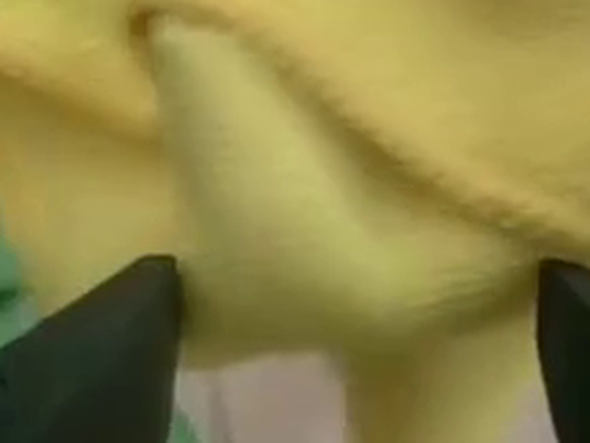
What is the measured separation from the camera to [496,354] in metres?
0.12

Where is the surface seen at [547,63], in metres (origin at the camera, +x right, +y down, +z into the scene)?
(0.031, -0.019, 0.107)

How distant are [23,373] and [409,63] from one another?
59mm

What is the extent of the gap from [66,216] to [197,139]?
0.03m

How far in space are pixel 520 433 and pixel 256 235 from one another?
302mm

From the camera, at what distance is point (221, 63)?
4.02 inches

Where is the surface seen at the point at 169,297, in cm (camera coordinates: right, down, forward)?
(-1.4, 0.8, 9.7)

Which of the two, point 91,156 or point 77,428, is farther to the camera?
point 91,156

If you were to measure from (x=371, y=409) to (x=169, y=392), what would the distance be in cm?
3.4

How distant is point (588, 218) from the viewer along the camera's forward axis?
10.4cm

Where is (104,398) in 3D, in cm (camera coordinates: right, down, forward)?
(-1.6, 1.5, 7.5)

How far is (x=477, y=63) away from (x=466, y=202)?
0.058ft

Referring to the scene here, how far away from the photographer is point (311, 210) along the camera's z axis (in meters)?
0.10

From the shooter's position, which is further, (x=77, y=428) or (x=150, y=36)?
(x=150, y=36)

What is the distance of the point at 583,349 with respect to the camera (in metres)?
0.10

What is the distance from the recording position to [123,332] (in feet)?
0.27

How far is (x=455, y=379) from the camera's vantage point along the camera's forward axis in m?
0.12

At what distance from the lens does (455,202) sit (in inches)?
4.16

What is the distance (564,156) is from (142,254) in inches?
2.12

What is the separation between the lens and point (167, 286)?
0.10 meters
